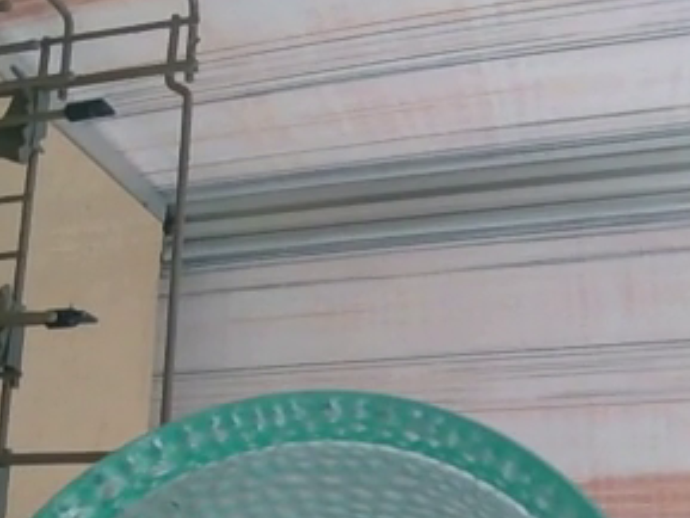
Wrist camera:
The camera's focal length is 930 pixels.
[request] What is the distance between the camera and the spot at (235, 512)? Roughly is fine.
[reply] approx. 89 mm
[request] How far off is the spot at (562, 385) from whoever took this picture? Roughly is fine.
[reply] approx. 719 mm
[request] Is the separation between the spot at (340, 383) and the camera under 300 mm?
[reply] no
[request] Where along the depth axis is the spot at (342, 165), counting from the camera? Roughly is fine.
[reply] approx. 776 mm
